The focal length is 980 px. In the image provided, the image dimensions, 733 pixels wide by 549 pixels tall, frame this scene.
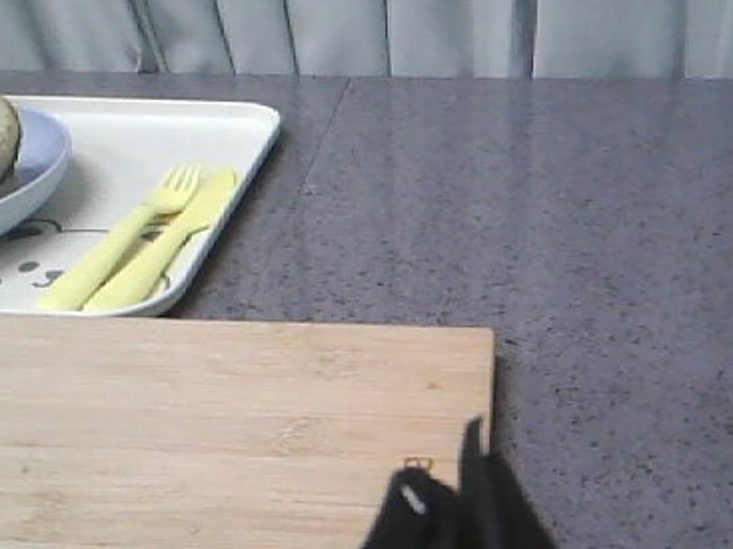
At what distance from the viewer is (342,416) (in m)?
0.36

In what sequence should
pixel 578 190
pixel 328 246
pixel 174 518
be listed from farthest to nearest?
pixel 578 190 > pixel 328 246 > pixel 174 518

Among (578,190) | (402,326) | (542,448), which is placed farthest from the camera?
(578,190)

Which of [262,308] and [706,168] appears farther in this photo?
[706,168]

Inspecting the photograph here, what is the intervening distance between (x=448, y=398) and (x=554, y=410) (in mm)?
48

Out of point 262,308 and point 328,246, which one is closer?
point 262,308

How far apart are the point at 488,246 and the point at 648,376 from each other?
0.428 feet

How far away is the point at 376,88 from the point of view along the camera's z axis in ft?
2.38

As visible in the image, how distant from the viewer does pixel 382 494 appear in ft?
1.07

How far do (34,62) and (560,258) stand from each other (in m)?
0.49

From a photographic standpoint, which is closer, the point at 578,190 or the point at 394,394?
the point at 394,394

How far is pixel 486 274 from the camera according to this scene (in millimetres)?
483

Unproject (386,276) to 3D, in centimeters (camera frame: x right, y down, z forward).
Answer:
(1.0, 0.1, 48.6)

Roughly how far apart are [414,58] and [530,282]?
1.038ft

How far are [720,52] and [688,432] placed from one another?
1.374 feet

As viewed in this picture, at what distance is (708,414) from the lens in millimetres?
381

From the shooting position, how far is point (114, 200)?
569 mm

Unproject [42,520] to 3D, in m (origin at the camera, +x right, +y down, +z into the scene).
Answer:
(-0.104, 0.079, 0.328)

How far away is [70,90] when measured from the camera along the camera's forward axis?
0.75 meters

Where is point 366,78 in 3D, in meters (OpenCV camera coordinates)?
(0.000, -0.148, 0.745)

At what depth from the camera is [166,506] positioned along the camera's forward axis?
330 mm

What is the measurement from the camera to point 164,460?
0.35m

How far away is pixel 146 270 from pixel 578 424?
22.2cm
